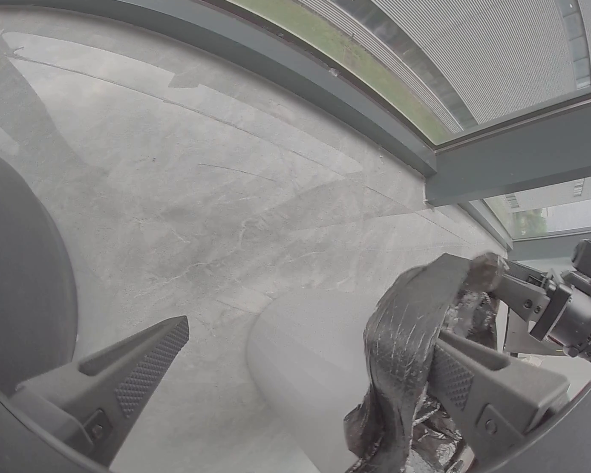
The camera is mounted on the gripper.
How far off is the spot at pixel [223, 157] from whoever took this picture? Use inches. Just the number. 11
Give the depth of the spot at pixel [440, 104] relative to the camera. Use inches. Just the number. 16
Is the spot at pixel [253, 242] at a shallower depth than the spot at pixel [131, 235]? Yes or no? no
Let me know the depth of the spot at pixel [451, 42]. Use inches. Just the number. 10
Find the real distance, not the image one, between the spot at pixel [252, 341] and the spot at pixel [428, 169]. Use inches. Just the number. 22
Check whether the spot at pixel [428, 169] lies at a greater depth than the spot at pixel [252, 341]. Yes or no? yes
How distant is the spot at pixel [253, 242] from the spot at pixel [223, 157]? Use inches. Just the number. 5
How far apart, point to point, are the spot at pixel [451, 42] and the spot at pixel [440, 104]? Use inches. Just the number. 7
